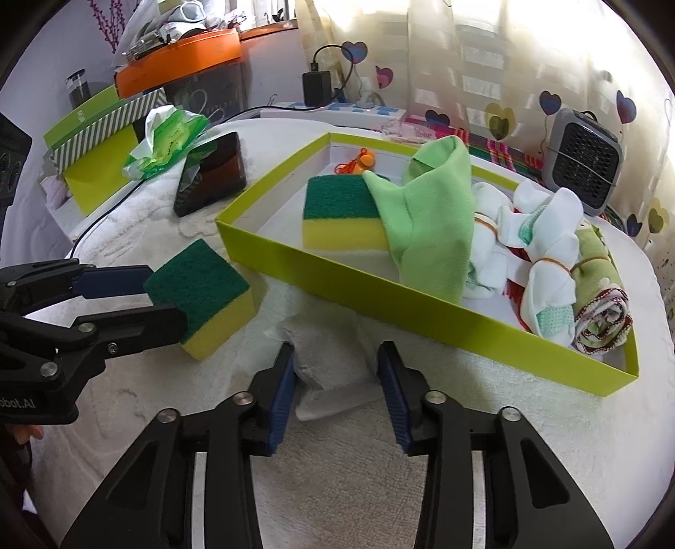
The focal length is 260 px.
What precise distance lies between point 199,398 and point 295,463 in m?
0.06

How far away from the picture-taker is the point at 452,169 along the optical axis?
0.11m

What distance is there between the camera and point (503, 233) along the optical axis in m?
0.13

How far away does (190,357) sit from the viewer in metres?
0.13

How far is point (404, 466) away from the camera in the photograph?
0.301 feet

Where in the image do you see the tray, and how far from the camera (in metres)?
(323, 272), 0.123 metres

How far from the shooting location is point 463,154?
126 millimetres

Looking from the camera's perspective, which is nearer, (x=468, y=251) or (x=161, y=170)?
(x=468, y=251)

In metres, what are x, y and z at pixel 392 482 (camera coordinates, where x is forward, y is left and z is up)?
(0.088, -0.025, -0.087)

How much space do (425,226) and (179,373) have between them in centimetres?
15.5

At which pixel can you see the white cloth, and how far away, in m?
(333, 368), 0.113 m

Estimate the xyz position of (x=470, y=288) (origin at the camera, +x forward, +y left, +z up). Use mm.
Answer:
(126, -72, -3)

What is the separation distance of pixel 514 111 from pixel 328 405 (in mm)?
504

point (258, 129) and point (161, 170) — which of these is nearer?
point (161, 170)

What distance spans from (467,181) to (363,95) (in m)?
0.36

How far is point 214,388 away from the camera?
0.12 metres

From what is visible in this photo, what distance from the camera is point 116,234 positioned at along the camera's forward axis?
0.672ft

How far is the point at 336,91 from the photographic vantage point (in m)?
0.40

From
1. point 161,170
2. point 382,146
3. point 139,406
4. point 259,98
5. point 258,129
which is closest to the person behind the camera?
point 139,406
